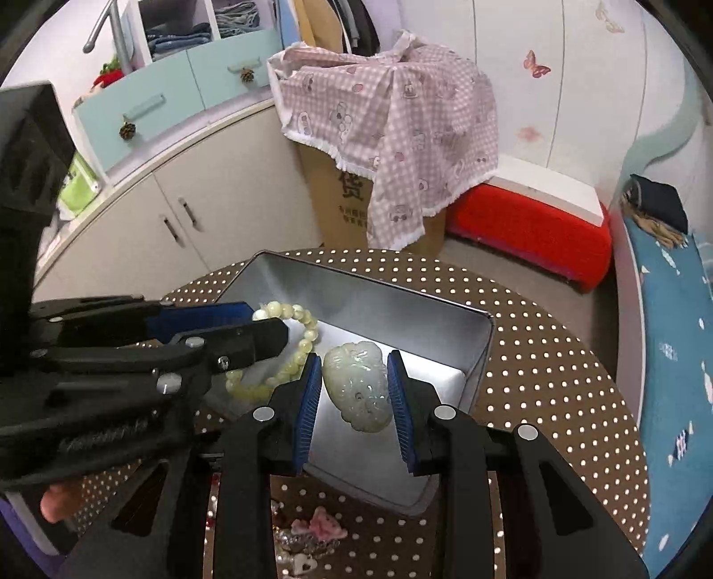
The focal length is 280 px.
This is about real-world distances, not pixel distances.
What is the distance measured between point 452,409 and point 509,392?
107 millimetres

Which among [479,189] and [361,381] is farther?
[479,189]

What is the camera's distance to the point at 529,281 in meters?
1.053

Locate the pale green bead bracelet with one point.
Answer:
(284,351)

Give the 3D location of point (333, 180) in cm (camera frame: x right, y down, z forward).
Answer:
(-6.4, -41.0, 91.1)

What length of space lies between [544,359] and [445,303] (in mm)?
110

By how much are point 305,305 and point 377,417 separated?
0.349ft

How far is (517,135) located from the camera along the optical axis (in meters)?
0.944

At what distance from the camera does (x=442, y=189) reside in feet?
2.690

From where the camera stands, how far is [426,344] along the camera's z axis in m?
0.159

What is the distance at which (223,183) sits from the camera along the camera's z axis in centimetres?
73.4

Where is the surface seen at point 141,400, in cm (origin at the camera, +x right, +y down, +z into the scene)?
(-4.9, 2.4, 4.7)

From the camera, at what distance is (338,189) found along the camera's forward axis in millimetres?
928

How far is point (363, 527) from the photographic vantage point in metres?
0.115

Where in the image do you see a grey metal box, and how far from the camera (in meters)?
(471, 351), 0.138 meters

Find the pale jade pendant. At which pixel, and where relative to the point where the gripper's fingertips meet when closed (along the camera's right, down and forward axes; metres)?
(358, 384), offset (0.002, 0.001, -0.017)

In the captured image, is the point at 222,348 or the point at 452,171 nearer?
the point at 222,348

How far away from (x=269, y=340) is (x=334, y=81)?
0.756 m

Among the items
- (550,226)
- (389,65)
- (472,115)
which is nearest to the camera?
(389,65)

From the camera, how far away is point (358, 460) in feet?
0.462
